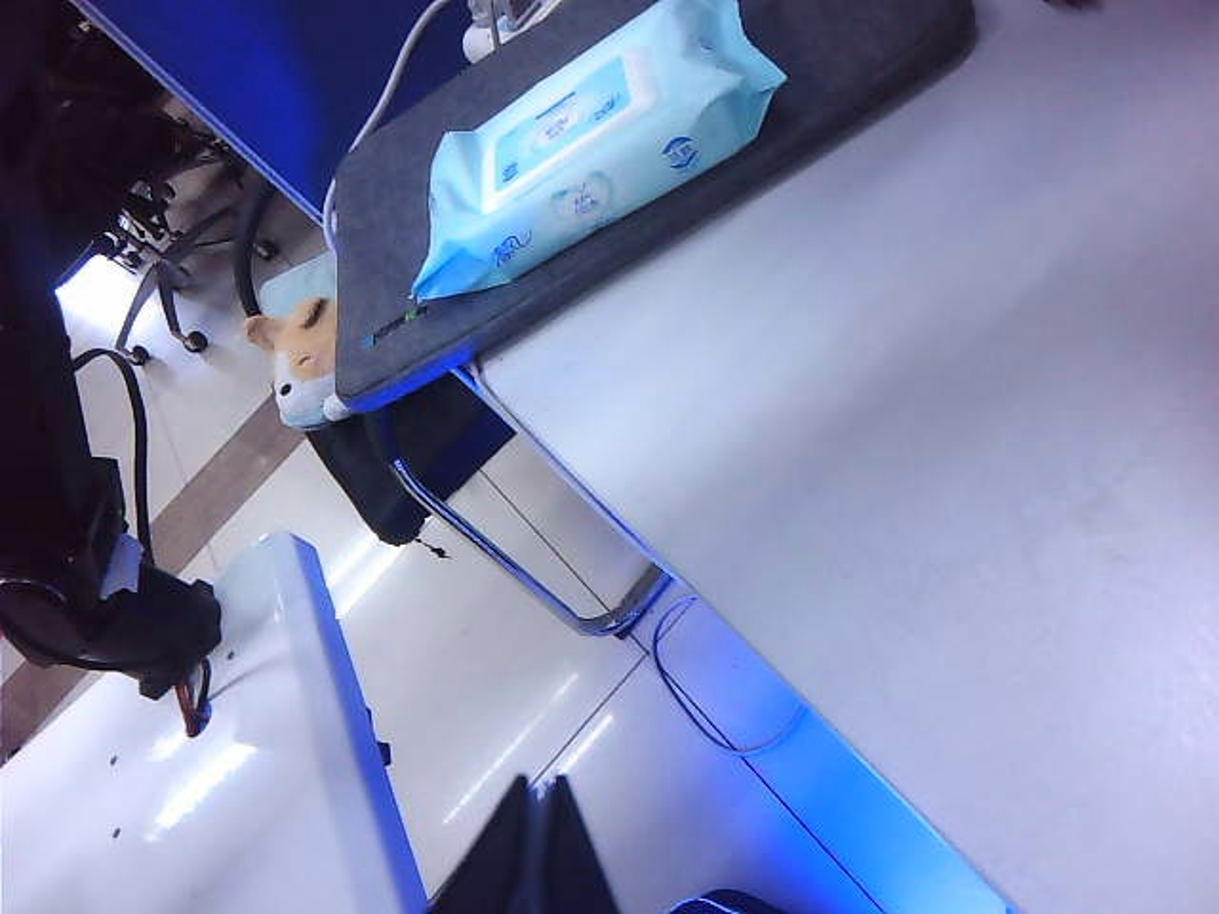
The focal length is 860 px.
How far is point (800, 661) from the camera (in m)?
0.32
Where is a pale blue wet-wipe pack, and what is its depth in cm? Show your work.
Position in the image: (661, 99)
Endpoints: (430, 243), (749, 44)
Size in the image = sqrt((749 - 430)^2 + (243 - 44)^2) = 376 px
True size: about 20.3 cm
Distance = focal length * true size / size in the image = 860 * 20.3 / 376 = 46.4 cm
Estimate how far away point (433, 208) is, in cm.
52.2
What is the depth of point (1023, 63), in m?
0.41
